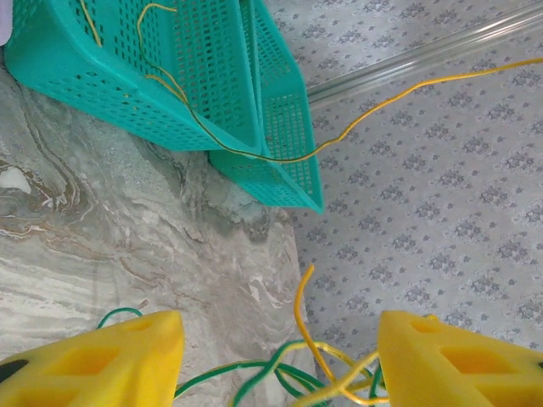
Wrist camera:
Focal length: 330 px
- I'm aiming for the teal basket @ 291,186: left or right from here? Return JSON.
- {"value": "right"}
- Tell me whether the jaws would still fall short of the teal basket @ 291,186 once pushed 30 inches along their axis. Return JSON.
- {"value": false}
